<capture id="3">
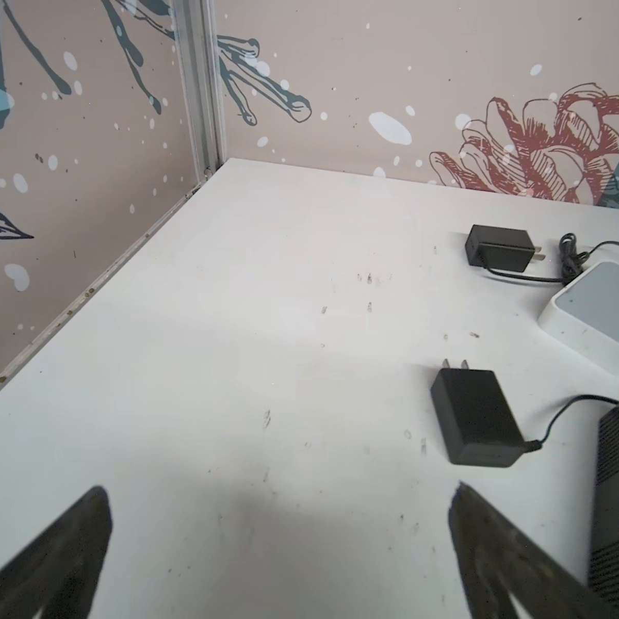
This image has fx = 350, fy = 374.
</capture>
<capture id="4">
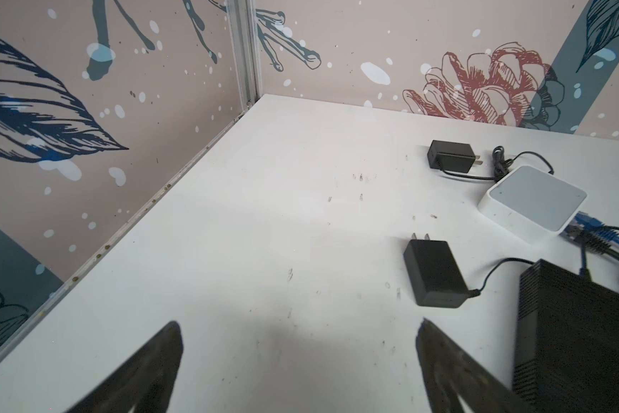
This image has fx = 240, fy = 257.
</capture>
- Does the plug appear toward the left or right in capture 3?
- right
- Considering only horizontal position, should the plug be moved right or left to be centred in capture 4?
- left
